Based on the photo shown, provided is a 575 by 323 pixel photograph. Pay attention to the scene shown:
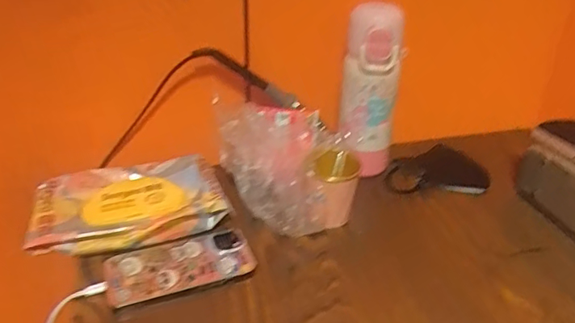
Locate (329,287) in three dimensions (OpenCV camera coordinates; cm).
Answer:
(4.3, 12.8, 50.5)

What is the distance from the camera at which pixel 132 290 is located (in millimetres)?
495

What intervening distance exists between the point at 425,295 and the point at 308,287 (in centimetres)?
11.8

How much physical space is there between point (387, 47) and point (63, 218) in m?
0.406

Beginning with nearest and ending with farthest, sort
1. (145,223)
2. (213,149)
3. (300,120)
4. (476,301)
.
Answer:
(476,301) → (145,223) → (300,120) → (213,149)

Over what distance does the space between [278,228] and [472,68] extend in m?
0.400

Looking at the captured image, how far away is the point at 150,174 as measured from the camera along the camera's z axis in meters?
0.631

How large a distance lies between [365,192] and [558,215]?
0.229 metres

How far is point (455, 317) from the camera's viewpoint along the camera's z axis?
0.479 meters

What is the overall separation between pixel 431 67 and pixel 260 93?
0.940 feet

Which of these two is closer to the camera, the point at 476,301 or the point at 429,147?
the point at 476,301

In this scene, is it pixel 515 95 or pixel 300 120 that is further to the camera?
pixel 515 95

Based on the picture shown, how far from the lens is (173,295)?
496 millimetres

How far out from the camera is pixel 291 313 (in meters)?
0.483

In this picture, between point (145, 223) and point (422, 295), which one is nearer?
point (422, 295)

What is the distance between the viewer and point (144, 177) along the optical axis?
622 mm

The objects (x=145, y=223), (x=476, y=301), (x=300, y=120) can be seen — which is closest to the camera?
(x=476, y=301)

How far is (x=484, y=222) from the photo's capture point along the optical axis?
1.957ft

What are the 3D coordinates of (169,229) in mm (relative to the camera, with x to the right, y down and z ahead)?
(-132, 76, 554)

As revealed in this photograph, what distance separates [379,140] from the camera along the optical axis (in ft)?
2.120

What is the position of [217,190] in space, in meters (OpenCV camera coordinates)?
(-0.081, 0.034, 0.574)

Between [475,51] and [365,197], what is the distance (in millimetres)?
293

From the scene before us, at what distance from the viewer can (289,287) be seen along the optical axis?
50.9 centimetres
